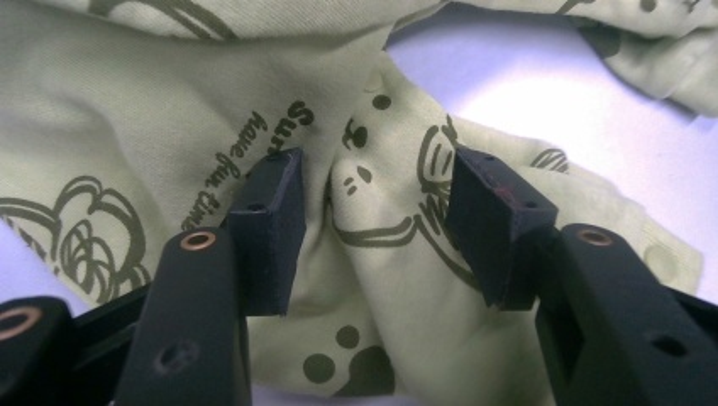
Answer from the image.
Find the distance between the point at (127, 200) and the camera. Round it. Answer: 11 cm.
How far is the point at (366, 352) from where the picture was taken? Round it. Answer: 11 cm.
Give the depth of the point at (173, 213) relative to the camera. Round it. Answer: 10 cm.
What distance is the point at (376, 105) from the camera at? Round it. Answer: 11 cm.
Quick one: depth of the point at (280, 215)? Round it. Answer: 8 cm.
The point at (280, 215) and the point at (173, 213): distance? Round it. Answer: 4 cm.
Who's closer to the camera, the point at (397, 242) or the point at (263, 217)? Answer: The point at (263, 217).
